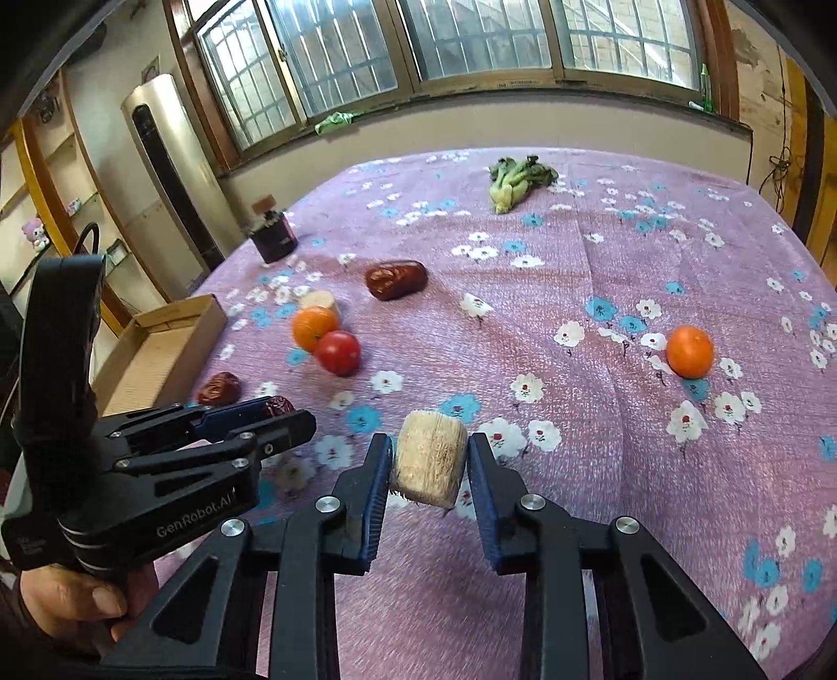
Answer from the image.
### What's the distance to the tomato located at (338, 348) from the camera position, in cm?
20.8cm

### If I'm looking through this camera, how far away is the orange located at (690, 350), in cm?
14.3cm

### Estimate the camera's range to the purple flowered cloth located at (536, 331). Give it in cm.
20.2cm

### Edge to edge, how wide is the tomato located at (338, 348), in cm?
3.2cm

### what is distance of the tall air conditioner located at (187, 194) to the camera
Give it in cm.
126.3cm

